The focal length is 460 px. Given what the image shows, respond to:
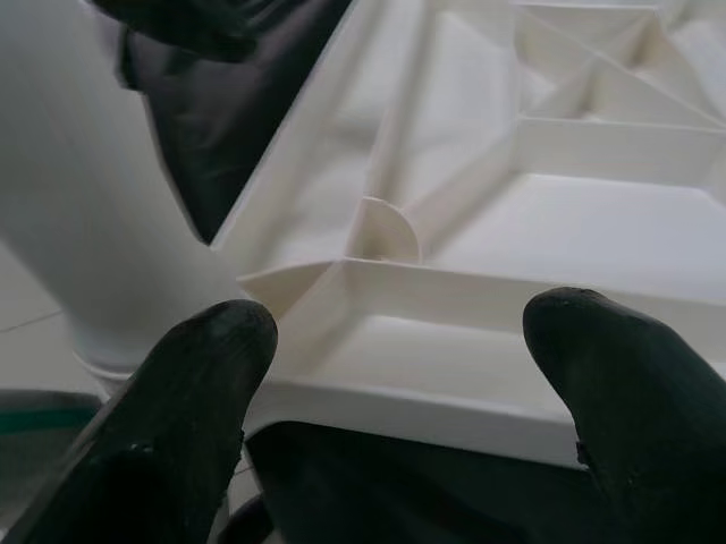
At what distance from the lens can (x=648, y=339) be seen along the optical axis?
72mm

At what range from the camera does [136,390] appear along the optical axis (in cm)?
6.6

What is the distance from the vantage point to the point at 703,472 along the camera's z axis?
0.187 feet

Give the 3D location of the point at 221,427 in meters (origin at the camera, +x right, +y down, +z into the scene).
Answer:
(-0.021, 0.025, 0.070)

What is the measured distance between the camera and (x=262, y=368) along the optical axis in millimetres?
90

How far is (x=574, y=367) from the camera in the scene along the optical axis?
0.265ft

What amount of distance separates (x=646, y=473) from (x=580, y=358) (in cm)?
2.1

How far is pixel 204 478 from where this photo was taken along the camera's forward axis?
6.6 cm

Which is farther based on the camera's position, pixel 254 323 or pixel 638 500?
pixel 254 323

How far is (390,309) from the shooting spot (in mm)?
164

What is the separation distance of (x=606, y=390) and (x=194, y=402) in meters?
0.063

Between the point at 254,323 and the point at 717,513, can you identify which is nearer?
the point at 717,513

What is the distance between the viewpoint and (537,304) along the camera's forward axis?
9.9 centimetres

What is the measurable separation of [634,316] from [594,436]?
22 millimetres

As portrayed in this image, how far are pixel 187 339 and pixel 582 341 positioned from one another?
68mm

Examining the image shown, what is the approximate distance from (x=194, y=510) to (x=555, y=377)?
2.64 inches

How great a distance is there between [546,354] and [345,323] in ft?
0.276

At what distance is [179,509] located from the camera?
61 mm

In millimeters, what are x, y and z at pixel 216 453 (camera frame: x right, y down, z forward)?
(-22, 28, 68)

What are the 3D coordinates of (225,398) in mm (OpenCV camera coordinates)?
(-22, 21, 73)
